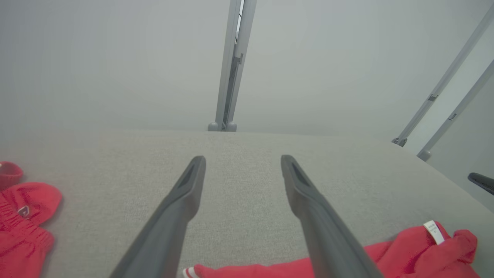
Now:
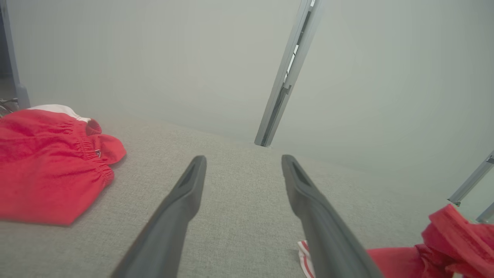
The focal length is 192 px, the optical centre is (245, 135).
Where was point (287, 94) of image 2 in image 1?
[240, 64]
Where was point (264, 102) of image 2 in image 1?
[218, 77]
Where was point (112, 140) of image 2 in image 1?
[38, 187]
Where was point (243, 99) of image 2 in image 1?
[194, 78]
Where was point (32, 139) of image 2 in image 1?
out of view
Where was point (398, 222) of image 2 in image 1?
[360, 189]
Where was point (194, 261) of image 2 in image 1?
out of view
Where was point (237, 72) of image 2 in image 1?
[179, 47]
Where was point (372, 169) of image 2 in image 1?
[331, 124]
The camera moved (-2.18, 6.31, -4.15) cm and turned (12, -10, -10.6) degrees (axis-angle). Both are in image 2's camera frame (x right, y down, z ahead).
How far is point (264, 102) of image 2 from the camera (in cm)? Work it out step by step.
Match in image 1: (218, 77)
Lens distortion: small
Corrected for the turn = (218, 77) rotated by (-12, 10, 10.6) degrees = (259, 118)
Parallax in y = 118 - 102 = 16 px
Pixels from centre = 118 - 135 = -17 px
Depth = (focal length * move down - pixels from centre * move ahead) / parallax = (192 * 6.31 - (-17) * (-4.15)) / 16 = (1211.52 - 70.55) / 16 = 1140.97 / 16 = 71.3 cm
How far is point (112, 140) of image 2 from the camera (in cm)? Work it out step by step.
Match in image 1: (38, 187)
Lens distortion: too large to triangulate
Depth ~ 30.0 cm
